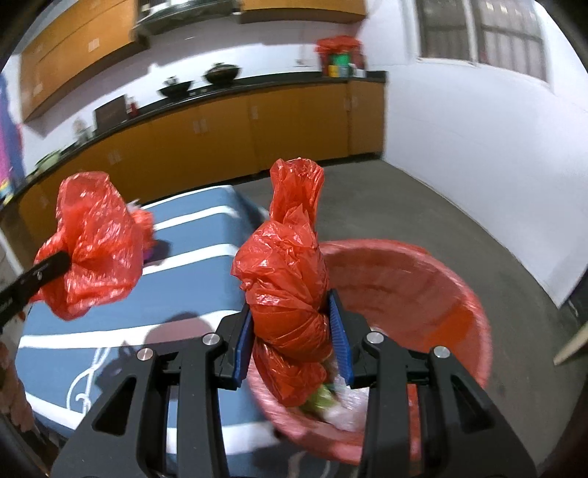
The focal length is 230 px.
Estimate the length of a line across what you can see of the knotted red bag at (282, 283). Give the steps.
True span ≈ 4.2 cm
Edge pixels: (240, 285), (328, 281)
Span in pixels = √((328 - 240)² + (285 - 281)²) = 88 px
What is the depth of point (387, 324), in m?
0.34
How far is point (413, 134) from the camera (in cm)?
141.9
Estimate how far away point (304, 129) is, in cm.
159.9
